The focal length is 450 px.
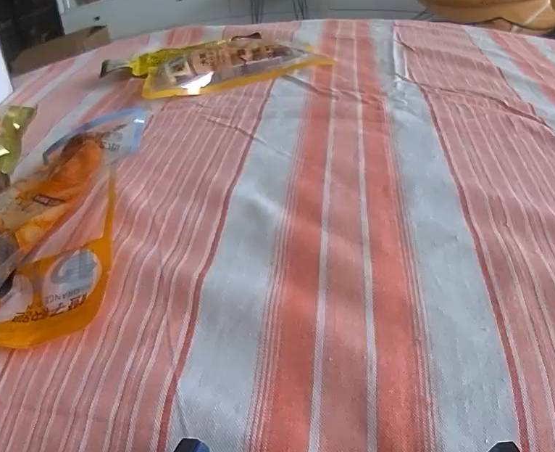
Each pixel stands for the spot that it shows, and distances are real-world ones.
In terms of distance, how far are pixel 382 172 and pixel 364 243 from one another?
0.183 feet

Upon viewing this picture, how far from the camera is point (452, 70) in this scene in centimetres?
34.0

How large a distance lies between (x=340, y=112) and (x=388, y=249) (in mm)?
134

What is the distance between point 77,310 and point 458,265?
0.493 feet

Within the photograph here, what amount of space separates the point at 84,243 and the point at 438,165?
6.99 inches

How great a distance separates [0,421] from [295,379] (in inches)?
4.47

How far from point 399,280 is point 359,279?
15 millimetres

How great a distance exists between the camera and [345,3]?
7.974 feet

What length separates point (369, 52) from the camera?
1.249 ft

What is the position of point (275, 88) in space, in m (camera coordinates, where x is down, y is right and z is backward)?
(-0.102, -0.004, -0.323)

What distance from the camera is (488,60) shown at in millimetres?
365

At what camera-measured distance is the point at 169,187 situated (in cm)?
23.2

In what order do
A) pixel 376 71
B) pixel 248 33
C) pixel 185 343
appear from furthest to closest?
pixel 248 33, pixel 376 71, pixel 185 343

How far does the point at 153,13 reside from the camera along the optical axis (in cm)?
265.0

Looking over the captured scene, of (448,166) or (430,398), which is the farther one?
(448,166)

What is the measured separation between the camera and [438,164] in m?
0.22

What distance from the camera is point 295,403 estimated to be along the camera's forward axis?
12.4 centimetres

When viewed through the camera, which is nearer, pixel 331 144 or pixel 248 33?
pixel 331 144

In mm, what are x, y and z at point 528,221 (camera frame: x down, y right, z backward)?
(-6, 111, -179)

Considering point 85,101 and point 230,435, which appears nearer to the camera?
point 230,435

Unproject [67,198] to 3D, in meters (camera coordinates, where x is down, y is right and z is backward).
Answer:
(-0.020, -0.112, -0.221)

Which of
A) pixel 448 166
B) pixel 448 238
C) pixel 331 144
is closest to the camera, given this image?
pixel 448 238

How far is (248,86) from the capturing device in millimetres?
333
